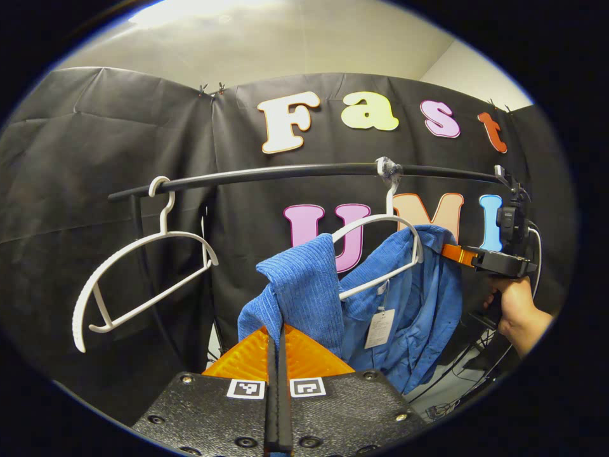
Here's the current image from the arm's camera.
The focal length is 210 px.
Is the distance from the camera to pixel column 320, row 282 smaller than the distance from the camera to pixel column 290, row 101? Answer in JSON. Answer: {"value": true}
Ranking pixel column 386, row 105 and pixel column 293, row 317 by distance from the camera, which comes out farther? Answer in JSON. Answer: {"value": "pixel column 386, row 105"}
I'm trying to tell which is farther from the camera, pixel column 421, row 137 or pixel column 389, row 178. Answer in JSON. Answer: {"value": "pixel column 421, row 137"}
